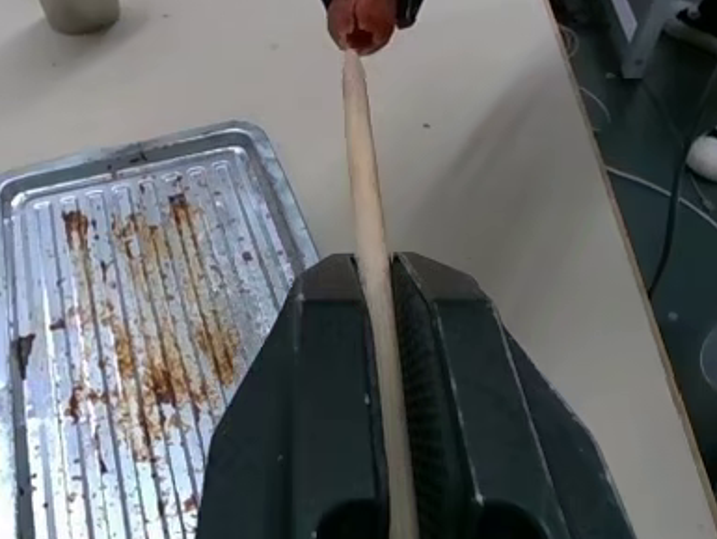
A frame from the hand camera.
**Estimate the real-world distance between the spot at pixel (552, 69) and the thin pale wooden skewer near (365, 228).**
35.4 cm.

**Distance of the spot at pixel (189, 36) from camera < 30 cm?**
No.

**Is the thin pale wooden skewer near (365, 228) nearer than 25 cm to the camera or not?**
Yes.

